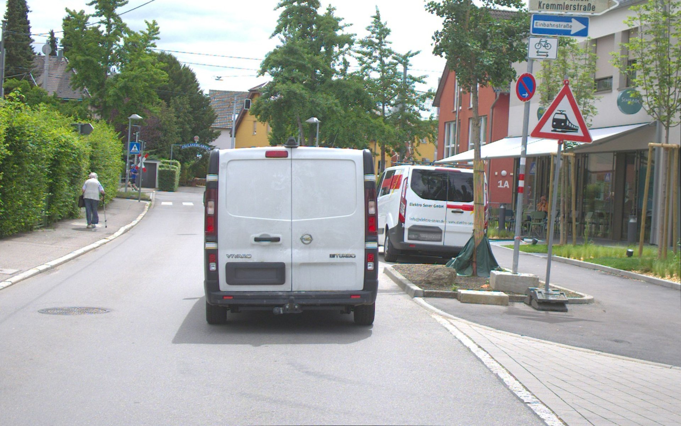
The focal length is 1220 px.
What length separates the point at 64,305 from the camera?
589 inches

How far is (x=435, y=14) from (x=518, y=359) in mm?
9345

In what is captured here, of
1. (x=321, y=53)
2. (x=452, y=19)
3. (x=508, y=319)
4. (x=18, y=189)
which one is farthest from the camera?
(x=321, y=53)

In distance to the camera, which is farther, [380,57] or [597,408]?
[380,57]

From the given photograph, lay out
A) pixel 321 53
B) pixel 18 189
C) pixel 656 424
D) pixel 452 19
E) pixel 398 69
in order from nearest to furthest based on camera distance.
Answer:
1. pixel 656 424
2. pixel 452 19
3. pixel 18 189
4. pixel 321 53
5. pixel 398 69

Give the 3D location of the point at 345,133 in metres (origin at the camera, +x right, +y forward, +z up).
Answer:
(0.38, 63.82, 3.92)

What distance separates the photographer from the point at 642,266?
22.7m

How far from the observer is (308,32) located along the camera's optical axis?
5757cm

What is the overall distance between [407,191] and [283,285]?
11510 mm

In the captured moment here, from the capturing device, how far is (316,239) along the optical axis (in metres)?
12.3

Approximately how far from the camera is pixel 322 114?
6504 centimetres

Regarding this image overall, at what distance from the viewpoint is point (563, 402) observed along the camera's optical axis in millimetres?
9043

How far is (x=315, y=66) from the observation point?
57.4m

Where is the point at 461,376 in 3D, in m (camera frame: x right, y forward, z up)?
(1.03, 10.06, -1.38)

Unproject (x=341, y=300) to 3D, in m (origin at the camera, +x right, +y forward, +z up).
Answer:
(0.04, 12.19, -0.92)

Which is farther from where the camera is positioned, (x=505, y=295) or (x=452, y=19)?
(x=452, y=19)

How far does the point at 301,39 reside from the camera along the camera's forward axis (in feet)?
188

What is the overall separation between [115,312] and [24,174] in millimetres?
11846

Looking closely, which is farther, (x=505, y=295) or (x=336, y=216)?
(x=505, y=295)

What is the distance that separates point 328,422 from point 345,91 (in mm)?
57045

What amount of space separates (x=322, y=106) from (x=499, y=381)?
54.5 metres

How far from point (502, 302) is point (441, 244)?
7.72 metres

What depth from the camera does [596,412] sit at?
8734 mm
